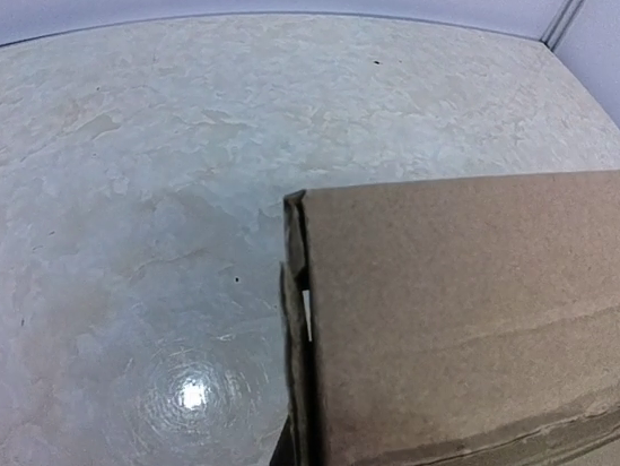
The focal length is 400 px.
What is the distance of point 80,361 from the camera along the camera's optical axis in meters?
0.221

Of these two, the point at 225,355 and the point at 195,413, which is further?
the point at 225,355

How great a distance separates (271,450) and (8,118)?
0.386 meters

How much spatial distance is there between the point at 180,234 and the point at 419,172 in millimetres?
223

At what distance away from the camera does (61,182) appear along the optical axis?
28.7 centimetres

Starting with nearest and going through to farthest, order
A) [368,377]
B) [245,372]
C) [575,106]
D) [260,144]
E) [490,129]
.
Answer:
[368,377] → [245,372] → [260,144] → [490,129] → [575,106]

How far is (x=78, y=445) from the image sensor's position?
193 mm

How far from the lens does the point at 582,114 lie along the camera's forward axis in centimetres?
52.2

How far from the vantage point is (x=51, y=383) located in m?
0.208

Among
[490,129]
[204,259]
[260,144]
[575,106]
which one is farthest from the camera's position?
[575,106]

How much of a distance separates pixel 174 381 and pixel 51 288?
112mm

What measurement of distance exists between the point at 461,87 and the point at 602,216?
1.525 feet

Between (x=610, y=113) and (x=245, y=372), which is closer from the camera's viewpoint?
(x=245, y=372)

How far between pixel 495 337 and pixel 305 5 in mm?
584

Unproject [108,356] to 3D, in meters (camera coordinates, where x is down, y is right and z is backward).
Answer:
(0.080, -0.130, -0.228)

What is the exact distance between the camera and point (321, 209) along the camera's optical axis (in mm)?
66

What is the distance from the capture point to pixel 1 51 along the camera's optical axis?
1.187 feet

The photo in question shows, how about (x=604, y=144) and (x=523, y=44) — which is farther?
(x=523, y=44)

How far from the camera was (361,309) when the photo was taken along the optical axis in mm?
53

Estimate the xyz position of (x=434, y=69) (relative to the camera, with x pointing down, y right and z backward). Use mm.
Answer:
(-213, 163, -476)

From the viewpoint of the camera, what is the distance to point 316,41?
1.504 feet

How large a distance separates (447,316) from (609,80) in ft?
2.760

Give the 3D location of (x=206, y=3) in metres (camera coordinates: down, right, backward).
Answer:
(-0.312, -0.144, -0.473)
